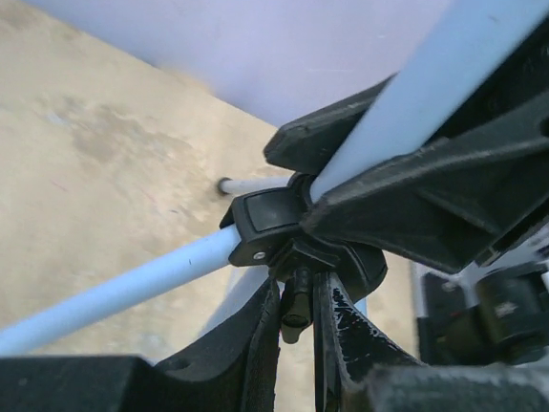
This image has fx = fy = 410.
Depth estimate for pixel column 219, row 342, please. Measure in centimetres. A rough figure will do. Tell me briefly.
The camera is separated from pixel column 219, row 342 by 9 centimetres.
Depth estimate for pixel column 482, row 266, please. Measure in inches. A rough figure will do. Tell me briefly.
Pixel column 482, row 266 has a depth from the camera of 6 inches.
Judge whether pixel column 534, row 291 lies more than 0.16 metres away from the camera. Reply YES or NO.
YES
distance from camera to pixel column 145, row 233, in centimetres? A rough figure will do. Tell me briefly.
From the viewpoint of this photo, pixel column 145, row 233 is 41 centimetres away.
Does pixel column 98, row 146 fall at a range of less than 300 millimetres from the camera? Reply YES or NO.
NO
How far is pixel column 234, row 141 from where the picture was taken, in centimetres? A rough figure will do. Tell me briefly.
Pixel column 234, row 141 is at a depth of 53 centimetres.
